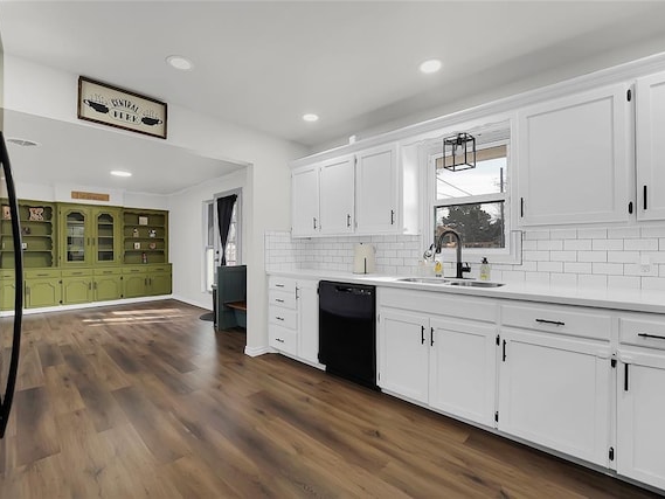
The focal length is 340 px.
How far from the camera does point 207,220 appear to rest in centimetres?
666

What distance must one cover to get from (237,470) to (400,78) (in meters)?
2.88

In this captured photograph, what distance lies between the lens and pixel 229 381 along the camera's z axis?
3055 mm

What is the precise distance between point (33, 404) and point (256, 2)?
3.29 meters

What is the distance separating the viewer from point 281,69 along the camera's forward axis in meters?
2.50

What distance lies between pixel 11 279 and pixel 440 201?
9.87ft

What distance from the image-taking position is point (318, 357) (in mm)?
3260

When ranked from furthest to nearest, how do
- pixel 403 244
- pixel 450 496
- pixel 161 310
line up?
pixel 161 310
pixel 403 244
pixel 450 496

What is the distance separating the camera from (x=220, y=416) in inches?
96.0

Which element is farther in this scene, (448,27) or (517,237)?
(517,237)

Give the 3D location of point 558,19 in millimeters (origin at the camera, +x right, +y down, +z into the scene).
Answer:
(1310, -1337, 1954)

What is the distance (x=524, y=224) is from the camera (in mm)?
2340

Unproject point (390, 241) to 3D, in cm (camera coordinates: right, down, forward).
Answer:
(61, -9, 349)

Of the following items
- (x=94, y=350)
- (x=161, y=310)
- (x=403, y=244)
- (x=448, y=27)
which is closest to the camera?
(x=448, y=27)

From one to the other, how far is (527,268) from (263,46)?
2.49m

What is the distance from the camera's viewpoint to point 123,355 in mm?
3797

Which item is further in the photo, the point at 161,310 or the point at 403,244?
the point at 161,310

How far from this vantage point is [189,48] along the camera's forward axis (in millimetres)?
2231

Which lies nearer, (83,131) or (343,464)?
(343,464)

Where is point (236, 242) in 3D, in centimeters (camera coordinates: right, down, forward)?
(-166, -12, 581)

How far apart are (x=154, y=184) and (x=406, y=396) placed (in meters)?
6.18

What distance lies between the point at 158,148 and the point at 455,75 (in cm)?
349

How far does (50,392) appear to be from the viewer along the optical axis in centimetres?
286
